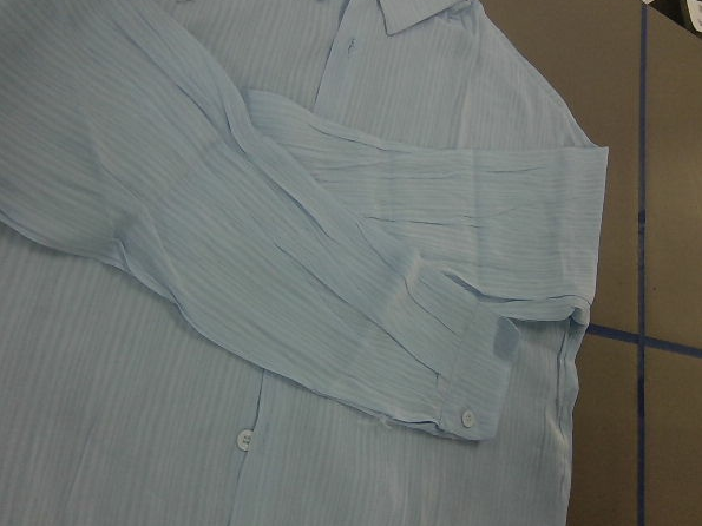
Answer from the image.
1. At what distance from the camera does the point at (19, 45) appear in cm? Round it. Answer in a sentence.
The camera is 33 centimeters from the point at (19, 45).
2. Which sits further from the lens, the point at (63, 508) or the point at (250, 170)? Answer in a sentence.
The point at (250, 170) lies farther out.
3. i need the depth for the point at (74, 43)
Use cm. Round it. Tell me briefly.
Somewhere near 34 centimeters.
